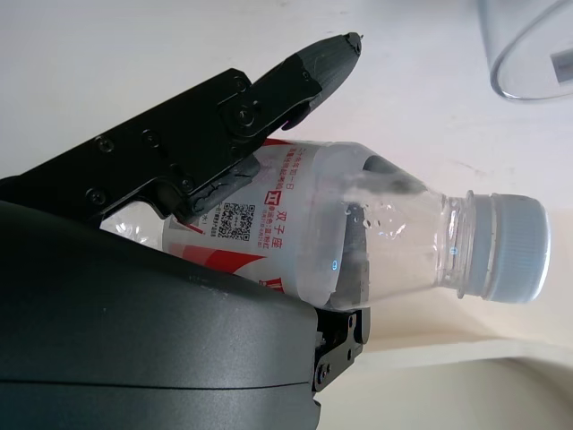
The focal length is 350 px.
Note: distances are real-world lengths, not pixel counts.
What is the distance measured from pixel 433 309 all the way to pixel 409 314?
0.04 m

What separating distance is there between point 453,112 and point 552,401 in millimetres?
557

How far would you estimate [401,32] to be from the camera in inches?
9.57

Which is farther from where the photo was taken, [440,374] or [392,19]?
[440,374]

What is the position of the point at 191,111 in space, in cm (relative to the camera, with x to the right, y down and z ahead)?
(-2.4, -2.4, 8.1)

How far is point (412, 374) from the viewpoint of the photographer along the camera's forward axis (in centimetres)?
58.1

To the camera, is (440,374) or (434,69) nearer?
(434,69)

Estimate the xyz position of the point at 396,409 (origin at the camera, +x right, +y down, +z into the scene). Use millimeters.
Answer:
(167, 316, 570)

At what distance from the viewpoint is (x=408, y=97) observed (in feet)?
0.98

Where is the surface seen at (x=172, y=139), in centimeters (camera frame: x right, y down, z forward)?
(-2.7, -1.7, 7.9)

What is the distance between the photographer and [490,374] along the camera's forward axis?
0.58 m

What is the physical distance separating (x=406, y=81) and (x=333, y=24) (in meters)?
0.09

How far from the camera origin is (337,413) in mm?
567

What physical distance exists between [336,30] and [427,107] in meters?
0.12

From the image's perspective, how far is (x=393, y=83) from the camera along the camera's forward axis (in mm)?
282

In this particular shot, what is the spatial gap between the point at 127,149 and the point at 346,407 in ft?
1.98

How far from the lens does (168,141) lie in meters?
0.08

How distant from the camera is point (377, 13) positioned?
0.23 metres

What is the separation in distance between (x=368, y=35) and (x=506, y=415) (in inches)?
25.00

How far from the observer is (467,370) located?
23.03 inches
